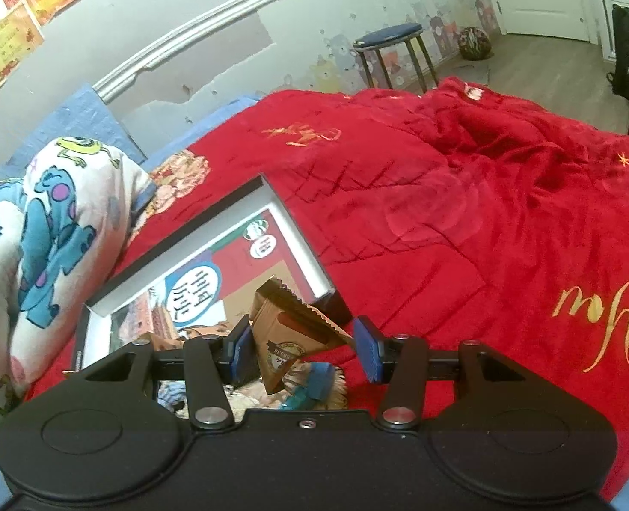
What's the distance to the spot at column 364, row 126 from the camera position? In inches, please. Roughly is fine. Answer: Approximately 16 in
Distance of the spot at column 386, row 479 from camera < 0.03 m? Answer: Nope
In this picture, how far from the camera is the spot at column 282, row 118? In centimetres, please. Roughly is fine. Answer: Approximately 60 cm
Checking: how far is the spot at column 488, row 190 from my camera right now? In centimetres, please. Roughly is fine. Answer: Approximately 24 cm
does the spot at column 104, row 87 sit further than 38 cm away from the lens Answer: Yep
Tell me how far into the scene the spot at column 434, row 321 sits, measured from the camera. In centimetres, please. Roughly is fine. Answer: Approximately 20 cm
